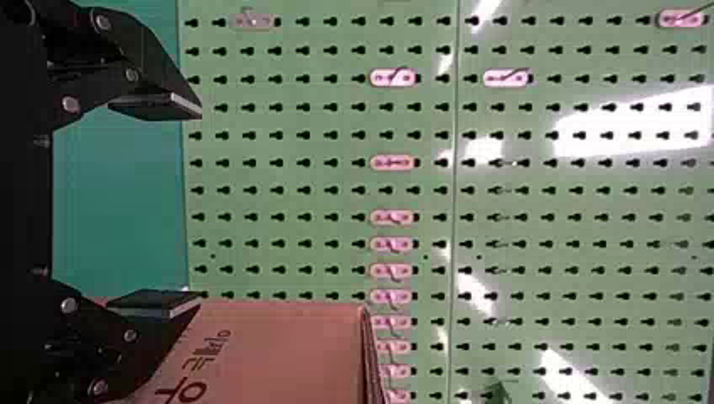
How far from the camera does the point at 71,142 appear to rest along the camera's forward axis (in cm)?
62.7

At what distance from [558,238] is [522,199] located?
0.100 meters

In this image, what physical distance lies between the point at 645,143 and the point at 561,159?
149 mm

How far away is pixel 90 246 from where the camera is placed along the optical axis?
2.138 feet

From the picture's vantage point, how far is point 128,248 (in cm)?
65.2

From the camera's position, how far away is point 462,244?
26.08 inches

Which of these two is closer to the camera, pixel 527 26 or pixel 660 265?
pixel 527 26

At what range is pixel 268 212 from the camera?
640mm

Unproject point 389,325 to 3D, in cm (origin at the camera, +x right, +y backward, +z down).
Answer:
(6.2, -66.9, 22.4)

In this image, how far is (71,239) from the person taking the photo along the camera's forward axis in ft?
2.127

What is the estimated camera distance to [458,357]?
68.3cm

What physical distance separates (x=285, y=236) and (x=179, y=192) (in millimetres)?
202

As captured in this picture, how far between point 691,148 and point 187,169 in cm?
87.8

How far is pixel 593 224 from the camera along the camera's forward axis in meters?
0.652

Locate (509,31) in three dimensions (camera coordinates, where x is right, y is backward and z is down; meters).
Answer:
(0.258, -0.608, -0.292)

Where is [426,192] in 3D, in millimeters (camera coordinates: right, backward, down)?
(124, -640, -21)

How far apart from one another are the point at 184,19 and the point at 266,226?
1.244 feet

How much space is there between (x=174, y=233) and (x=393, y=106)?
44.7 cm

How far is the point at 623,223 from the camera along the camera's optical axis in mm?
650
